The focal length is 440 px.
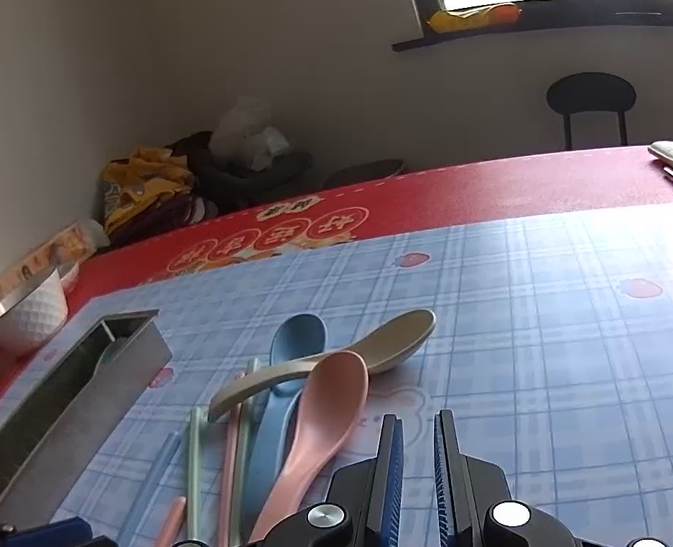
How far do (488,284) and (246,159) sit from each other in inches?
39.66

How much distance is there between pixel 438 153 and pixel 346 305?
1029mm

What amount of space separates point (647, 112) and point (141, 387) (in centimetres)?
133.5

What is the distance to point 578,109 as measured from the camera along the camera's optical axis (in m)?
0.992

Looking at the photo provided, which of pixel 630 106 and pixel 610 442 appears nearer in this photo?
pixel 610 442

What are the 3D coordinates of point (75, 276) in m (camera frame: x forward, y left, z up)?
(0.697, 0.472, 0.009)

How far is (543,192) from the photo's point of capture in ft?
1.332

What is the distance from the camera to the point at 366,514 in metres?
0.077

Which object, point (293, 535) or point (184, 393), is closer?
point (293, 535)

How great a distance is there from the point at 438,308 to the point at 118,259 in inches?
25.84

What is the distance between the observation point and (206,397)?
0.283 m

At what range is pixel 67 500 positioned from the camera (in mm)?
231

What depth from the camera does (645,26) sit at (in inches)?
34.33

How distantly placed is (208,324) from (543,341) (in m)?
0.275

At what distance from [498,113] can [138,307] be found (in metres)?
1.057

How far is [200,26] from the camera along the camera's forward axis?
126.4 cm

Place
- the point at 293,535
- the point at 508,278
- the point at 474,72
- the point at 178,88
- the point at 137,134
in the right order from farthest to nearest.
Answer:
the point at 178,88 > the point at 137,134 > the point at 474,72 > the point at 508,278 > the point at 293,535

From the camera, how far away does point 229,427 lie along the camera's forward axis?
239 mm

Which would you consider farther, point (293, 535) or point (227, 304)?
point (227, 304)

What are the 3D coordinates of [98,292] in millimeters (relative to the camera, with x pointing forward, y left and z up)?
(616, 371, -18)

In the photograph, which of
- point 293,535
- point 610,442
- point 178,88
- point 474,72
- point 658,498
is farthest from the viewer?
point 178,88

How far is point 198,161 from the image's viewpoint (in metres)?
1.150

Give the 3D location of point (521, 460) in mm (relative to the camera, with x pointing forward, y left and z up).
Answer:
(162, -76, -78)
